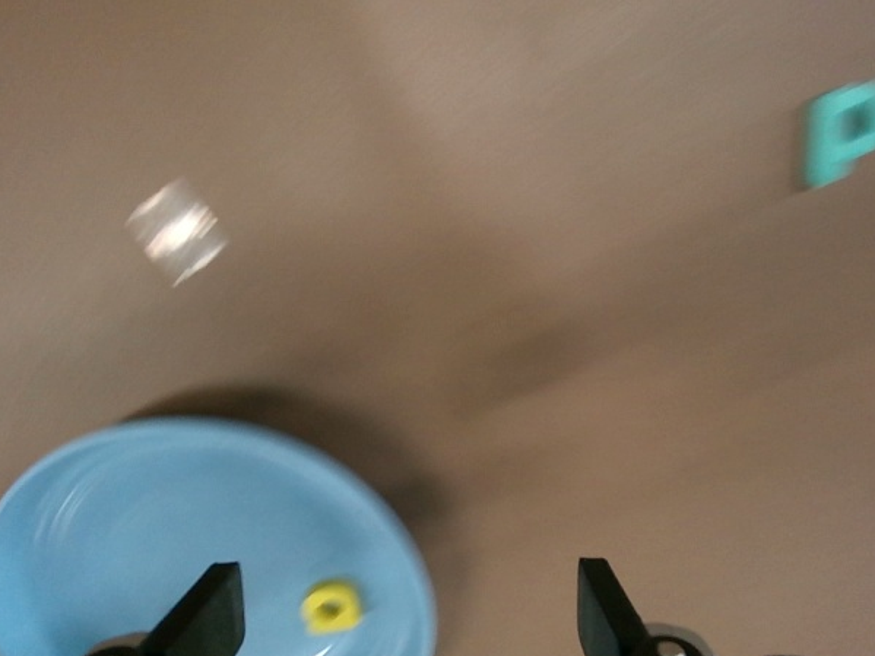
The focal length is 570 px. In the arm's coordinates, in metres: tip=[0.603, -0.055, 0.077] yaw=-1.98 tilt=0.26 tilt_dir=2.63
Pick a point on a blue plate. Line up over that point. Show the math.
Blue plate: at (111, 526)
Going straight down, the gripper lands at: (429, 435)
Offset right in the picture ≈ -0.144 m
Offset up in the picture ≈ -0.040 m
Picture right, in the arm's axes = (cos(yaw), sin(yaw)) = (cos(-1.98), sin(-1.98)) = (-0.398, -0.917)
Picture up, in the arm's axes = (-sin(yaw), cos(yaw)) = (0.917, -0.398)
Move = offset right * picture right + offset up * picture up = -0.144 * (-0.398, -0.917) + (-0.040) * (0.917, -0.398) = (0.021, 0.148) m
Target = tip + move = (0.603, -0.055) + (0.021, 0.148) = (0.624, 0.093) m
Length of the move = sqrt(0.021^2 + 0.148^2) = 0.149 m
Lined up before moving (within 0.02 m)? 0.149 >= 0.02, so no
